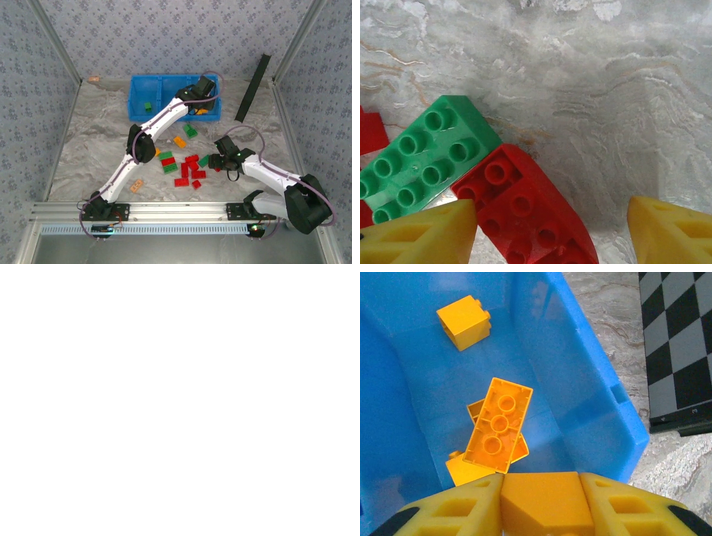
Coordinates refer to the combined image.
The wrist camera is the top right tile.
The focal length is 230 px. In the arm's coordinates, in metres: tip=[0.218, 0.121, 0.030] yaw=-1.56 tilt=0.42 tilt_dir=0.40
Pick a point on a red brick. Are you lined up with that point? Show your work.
Red brick: pixel (519, 216)
Spot straight below the gripper: (552, 209)
Gap right in the image ≈ -0.012 m
Gap up in the image ≈ -0.001 m
Image right, in the arm's axes = (cos(yaw), sin(yaw)) = (cos(-1.56), sin(-1.56)) = (0.011, -1.000)
Image up, in the arm's axes = (-sin(yaw), cos(yaw)) = (1.000, 0.011)
Move = gap right · image right + gap up · image up = -0.012 · (0.011, -1.000) + (-0.001) · (1.000, 0.011) = (-0.001, 0.012) m
Target = tip + move = (0.218, 0.121) + (-0.001, 0.012) = (0.217, 0.133) m
Length of the move = √((-0.001)² + 0.012²) = 0.012 m
Lined up (within 0.02 m)? 0.012 < 0.02, so yes
